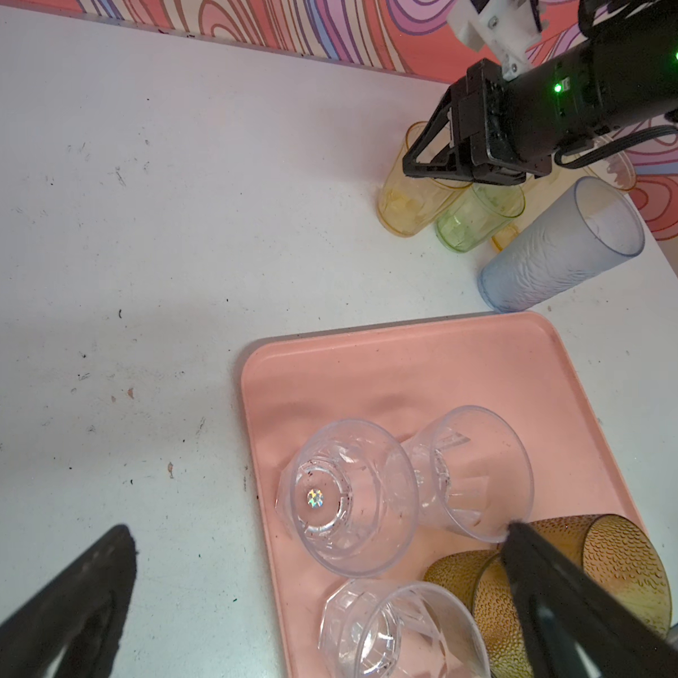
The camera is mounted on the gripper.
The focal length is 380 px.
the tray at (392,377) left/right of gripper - right
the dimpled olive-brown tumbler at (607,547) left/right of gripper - right
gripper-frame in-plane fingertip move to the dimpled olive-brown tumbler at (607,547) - right by 20cm, down by 15cm
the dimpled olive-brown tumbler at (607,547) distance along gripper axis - 11cm
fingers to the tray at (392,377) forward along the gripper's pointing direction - 25cm
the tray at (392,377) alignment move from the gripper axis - right by 7cm, down by 11cm
